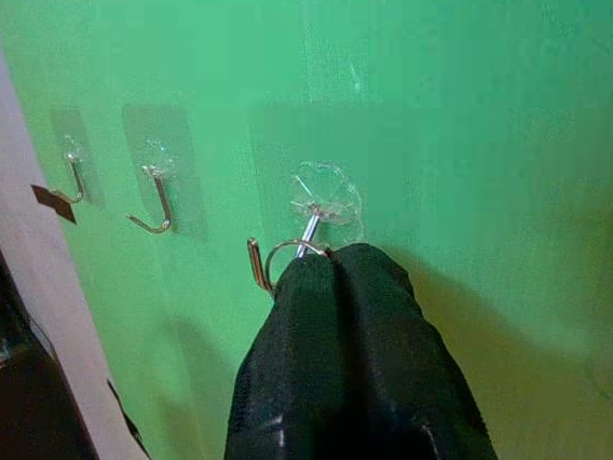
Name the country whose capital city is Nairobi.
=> Nairobi is the capital of Kenya.
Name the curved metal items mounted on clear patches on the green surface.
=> Adhesive wall hooks
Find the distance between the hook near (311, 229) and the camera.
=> 4.7in
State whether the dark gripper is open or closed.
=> The gripper is closed, with its two fingers together.
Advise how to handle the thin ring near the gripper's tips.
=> Grip it gently to avoid bending it
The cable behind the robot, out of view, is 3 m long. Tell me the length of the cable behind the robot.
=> The cable behind the robot is 3 m long.
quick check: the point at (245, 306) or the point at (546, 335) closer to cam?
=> the point at (546, 335)
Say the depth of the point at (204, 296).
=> 7.2in
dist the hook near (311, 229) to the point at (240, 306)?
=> 2.4in
